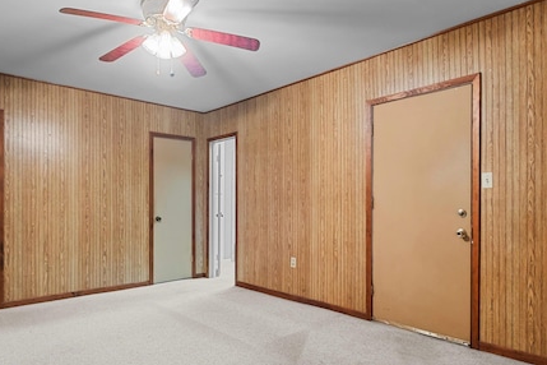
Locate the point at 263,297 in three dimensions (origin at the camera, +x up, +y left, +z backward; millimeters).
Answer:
(-1403, 137, -4408)

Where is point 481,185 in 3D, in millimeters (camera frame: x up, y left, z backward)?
(-31, -1578, -2943)

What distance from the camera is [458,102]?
310cm

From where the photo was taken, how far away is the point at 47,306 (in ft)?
12.5

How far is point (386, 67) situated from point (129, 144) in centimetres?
328

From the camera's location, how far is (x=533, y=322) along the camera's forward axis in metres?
2.67

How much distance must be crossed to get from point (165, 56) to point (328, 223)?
2348mm

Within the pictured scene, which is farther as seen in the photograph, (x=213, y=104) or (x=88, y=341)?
(x=213, y=104)

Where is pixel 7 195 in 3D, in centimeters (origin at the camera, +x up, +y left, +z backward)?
(-15, 289, -379)

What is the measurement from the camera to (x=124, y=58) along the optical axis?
11.2 feet

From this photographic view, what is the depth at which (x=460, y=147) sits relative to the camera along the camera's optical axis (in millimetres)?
3076

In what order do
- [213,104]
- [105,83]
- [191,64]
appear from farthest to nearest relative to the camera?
1. [213,104]
2. [105,83]
3. [191,64]

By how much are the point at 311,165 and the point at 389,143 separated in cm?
95

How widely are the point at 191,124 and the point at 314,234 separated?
2632 millimetres

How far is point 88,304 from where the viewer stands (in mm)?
3935

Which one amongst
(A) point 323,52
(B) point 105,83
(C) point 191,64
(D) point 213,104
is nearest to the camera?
(C) point 191,64

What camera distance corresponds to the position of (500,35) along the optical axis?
2907 millimetres

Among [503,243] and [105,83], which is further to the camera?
[105,83]

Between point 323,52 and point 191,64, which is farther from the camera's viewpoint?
point 323,52

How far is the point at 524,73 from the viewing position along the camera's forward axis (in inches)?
110

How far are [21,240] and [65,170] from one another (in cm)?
92

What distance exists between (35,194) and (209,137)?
2.48 meters

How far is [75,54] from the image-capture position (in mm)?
3328
